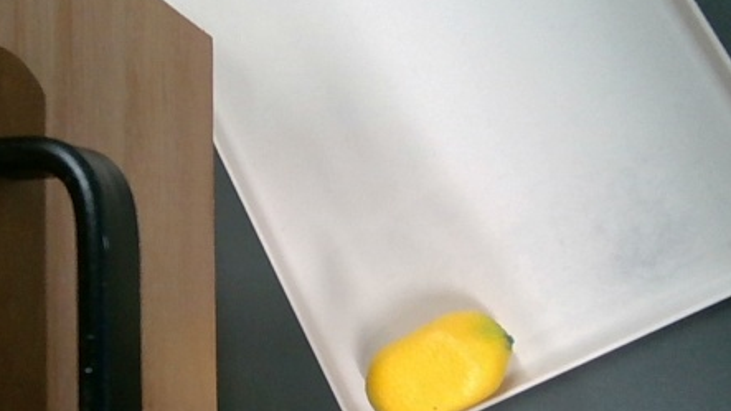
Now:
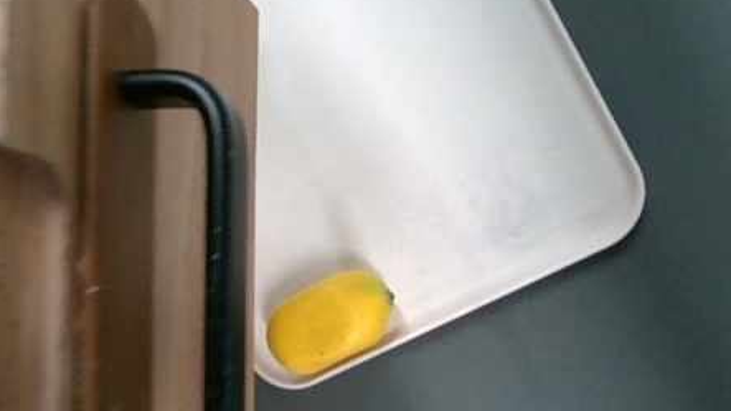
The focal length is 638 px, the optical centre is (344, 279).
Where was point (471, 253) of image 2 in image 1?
[598, 287]
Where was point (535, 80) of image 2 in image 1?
[670, 84]
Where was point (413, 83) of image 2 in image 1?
[523, 94]
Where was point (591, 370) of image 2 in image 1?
out of view
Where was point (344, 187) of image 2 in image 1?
[445, 214]
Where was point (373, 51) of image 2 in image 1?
[475, 60]
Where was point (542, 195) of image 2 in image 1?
[682, 218]
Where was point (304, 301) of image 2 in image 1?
[410, 349]
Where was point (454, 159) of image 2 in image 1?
[575, 179]
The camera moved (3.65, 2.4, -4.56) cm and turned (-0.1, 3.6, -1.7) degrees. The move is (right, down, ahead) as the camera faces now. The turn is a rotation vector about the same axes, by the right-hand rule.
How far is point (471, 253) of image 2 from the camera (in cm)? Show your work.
Match in image 1: (598, 287)
Lens distortion: small
Corrected for the turn = (598, 287) rotated by (0.1, -3.6, 1.7) degrees = (552, 292)
Disparity in x = 552 - 471 = 81 px
Pixels from centre = 552 - 344 = 208 px
Depth = (focal length * move right - pixels from centre * move ahead) / disparity = (638 * 3.65 - 208 * (-4.56)) / 81 = (2328.7 - (-948.48)) / 81 = 3277.18 / 81 = 40.5 cm
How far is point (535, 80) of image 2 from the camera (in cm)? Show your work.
Match in image 1: (670, 84)
Lens distortion: small
Corrected for the turn = (670, 84) rotated by (0.1, -3.6, 1.7) degrees = (627, 97)
Disparity in x = 627 - 535 = 92 px
Pixels from centre = 627 - 344 = 283 px
Depth = (focal length * move right - pixels from centre * move ahead) / disparity = (638 * 3.65 - 283 * (-4.56)) / 92 = (2328.7 - (-1290.48)) / 92 = 3619.18 / 92 = 39.3 cm
